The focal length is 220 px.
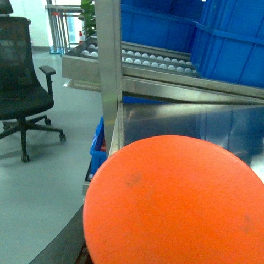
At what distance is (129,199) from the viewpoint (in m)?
0.06

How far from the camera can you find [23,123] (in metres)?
1.84

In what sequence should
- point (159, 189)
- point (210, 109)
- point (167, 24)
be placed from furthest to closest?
1. point (167, 24)
2. point (210, 109)
3. point (159, 189)

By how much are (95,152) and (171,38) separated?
70.3 centimetres

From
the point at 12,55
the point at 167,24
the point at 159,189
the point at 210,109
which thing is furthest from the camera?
the point at 12,55

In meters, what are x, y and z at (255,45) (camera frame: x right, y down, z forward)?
(0.403, -0.282, 0.704)

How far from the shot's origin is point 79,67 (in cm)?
71.3

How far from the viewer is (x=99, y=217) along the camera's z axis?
6.3 centimetres

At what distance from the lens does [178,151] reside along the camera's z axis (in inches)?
2.79

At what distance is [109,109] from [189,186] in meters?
0.68

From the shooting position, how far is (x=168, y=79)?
2.406 ft

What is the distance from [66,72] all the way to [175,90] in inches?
13.92

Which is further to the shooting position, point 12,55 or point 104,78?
point 12,55

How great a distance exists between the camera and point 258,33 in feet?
2.26

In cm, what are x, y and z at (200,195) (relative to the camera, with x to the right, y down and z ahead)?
(1.9, 1.8, 6.0)

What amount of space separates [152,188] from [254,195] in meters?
0.03

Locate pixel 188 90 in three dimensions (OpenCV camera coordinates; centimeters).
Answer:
(18.1, -13.2, 70.8)

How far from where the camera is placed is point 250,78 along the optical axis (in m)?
0.76

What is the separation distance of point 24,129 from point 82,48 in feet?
3.89

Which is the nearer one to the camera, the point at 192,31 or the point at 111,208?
the point at 111,208

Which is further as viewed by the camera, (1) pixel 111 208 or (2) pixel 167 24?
(2) pixel 167 24

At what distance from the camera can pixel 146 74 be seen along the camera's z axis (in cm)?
72.8
